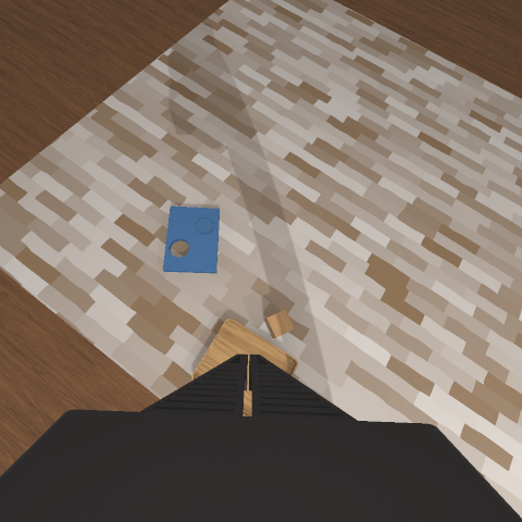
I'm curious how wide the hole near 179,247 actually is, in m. 0.03 meters.
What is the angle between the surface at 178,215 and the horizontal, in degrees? 0 degrees.
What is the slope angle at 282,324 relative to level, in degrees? 0 degrees.
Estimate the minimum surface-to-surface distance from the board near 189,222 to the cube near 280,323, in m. 0.11 meters.
